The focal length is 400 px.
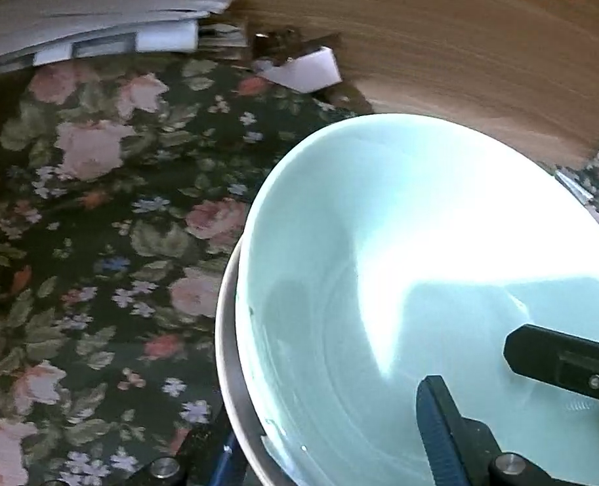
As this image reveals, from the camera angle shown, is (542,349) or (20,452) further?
(20,452)

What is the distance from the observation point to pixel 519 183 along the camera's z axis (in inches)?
5.69

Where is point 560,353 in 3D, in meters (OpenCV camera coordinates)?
(0.089, 0.036, 0.112)

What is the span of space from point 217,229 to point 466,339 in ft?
0.670

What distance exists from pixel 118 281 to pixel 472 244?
8.53 inches

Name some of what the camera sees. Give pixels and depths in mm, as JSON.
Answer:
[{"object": "brown-rimmed bowl", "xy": [260, 453], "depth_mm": 82}, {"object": "pale green bowl", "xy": [405, 283], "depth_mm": 150}, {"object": "wooden wall", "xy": [470, 46], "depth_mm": 382}]

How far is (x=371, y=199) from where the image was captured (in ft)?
0.474

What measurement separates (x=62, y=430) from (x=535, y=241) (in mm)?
249

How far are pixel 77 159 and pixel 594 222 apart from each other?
32.1 cm

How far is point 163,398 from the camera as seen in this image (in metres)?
0.197

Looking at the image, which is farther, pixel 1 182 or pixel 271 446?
pixel 1 182

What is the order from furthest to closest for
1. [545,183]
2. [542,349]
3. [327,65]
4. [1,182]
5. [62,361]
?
[327,65] > [1,182] > [62,361] > [545,183] > [542,349]

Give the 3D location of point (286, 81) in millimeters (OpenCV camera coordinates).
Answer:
(-14, -142, 334)

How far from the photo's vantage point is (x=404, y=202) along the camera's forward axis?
0.492 feet

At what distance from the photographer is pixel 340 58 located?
39.6 centimetres

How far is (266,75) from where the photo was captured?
1.080 ft

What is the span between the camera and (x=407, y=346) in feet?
0.452

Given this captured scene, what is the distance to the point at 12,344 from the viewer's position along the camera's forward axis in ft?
0.668
